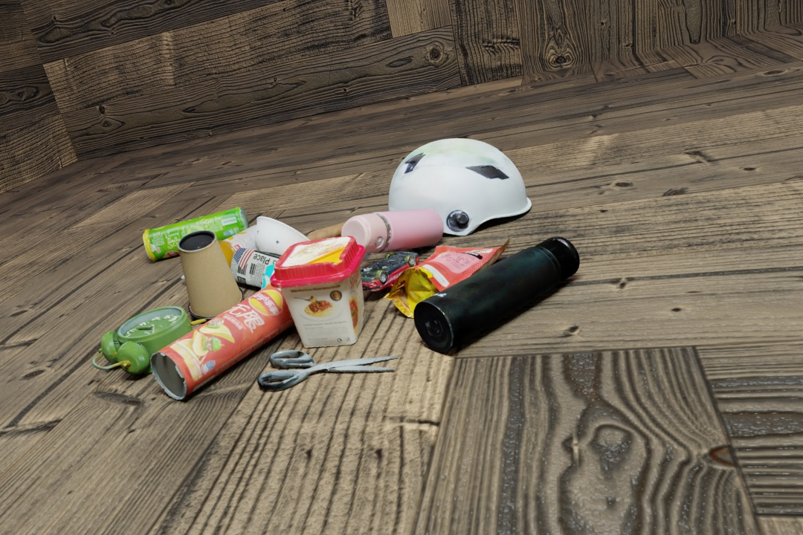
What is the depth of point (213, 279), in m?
1.037
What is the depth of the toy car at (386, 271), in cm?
103.6
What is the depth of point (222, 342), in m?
0.887
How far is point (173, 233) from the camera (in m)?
1.432
